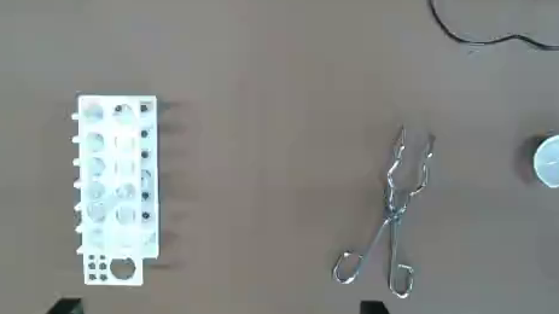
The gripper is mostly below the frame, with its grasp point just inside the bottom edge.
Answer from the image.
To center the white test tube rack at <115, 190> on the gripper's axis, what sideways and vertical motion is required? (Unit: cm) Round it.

left by 15, then down by 4

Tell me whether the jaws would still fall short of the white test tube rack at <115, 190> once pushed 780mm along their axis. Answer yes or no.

No.

